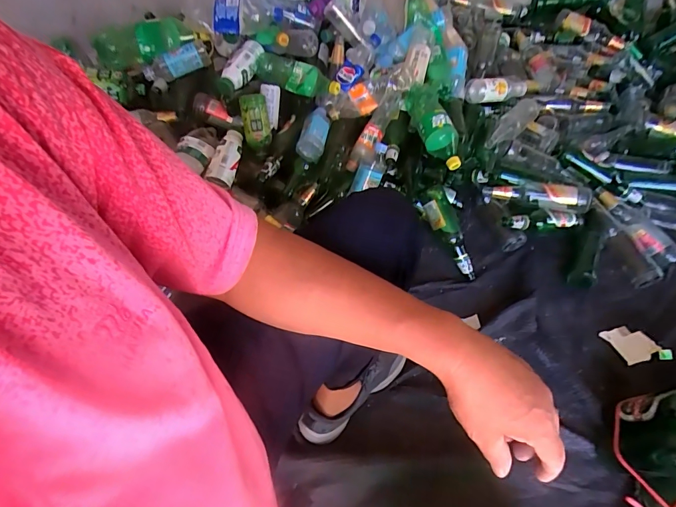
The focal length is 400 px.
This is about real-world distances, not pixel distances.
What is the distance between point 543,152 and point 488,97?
23.5 cm

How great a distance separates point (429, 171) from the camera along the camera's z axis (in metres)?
1.149

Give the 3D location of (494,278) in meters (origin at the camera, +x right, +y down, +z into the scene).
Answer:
(0.397, 0.063, 1.008)

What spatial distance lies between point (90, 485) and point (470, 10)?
1.737 metres

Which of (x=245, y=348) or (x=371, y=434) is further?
(x=371, y=434)

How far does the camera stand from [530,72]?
1.272 m

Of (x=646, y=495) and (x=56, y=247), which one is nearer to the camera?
(x=56, y=247)

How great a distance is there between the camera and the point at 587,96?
4.172ft

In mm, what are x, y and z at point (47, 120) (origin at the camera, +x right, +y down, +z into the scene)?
(-162, -74, 221)

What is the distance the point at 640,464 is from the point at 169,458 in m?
0.804

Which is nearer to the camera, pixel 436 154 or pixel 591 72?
pixel 436 154

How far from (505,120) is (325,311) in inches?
35.10

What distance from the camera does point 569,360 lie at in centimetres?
88.5

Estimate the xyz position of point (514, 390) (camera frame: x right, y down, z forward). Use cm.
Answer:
(15.2, 11.7, 34.0)

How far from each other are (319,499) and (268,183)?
684 millimetres

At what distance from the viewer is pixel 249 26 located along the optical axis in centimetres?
103.0

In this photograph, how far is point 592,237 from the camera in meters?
1.057

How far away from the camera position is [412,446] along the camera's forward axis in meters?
0.766

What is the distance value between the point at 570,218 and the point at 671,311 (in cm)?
31.0

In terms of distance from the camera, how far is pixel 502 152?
108.6cm

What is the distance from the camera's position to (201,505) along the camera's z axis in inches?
9.75

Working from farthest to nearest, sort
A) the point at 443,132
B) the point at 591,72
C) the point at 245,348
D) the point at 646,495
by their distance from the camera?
the point at 591,72 > the point at 443,132 > the point at 646,495 > the point at 245,348

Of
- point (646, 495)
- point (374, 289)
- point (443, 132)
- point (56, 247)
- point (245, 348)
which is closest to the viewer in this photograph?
point (56, 247)
